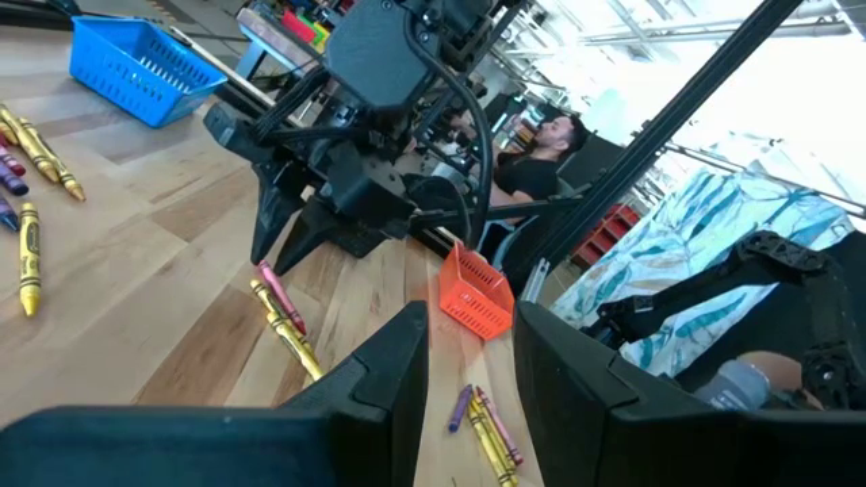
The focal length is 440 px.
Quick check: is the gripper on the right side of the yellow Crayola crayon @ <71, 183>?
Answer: Yes.
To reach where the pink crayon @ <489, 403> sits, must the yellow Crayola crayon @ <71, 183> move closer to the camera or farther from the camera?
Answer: farther
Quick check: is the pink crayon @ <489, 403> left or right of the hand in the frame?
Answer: right
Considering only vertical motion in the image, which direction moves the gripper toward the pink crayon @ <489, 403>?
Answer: down
